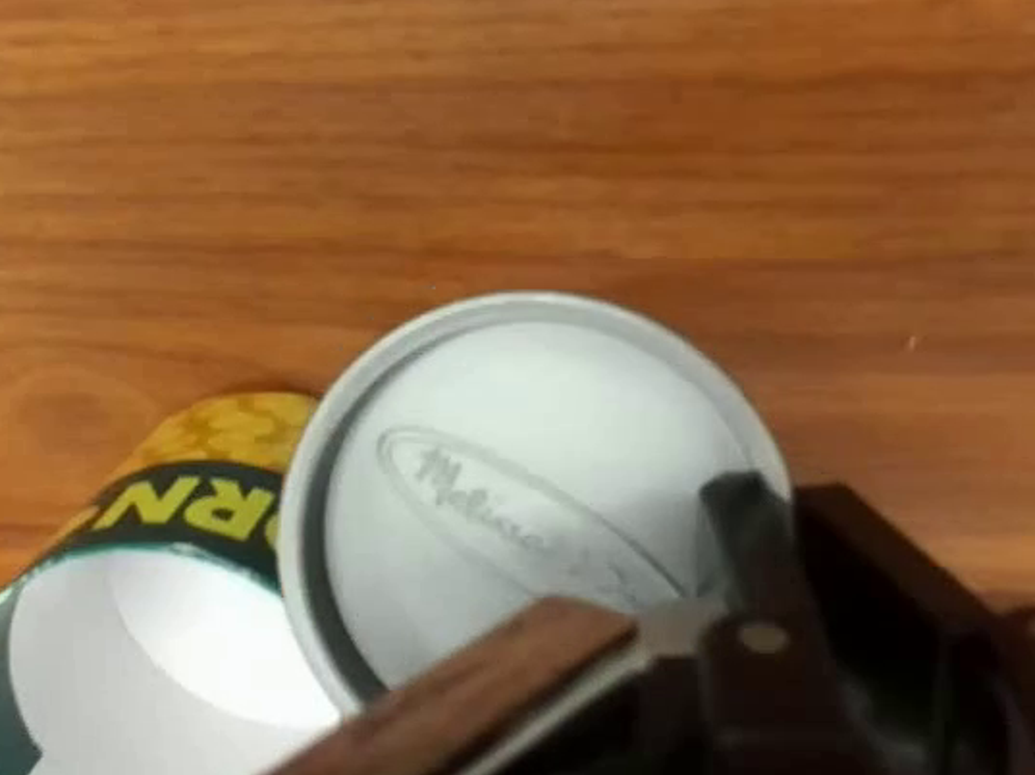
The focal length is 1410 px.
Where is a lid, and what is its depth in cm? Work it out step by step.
Location: (521, 440)
Opposite edges: (278, 546), (742, 396)
Span in pixels = sqrt((742 - 278)^2 + (546 - 396)^2) = 488 px
True span: about 6.1 cm
Distance = focal length * true span / span in pixels = 1410 * 6.1 / 488 = 17.6 cm
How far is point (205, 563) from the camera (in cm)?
18.9
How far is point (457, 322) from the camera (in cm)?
17.2
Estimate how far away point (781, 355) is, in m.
0.220
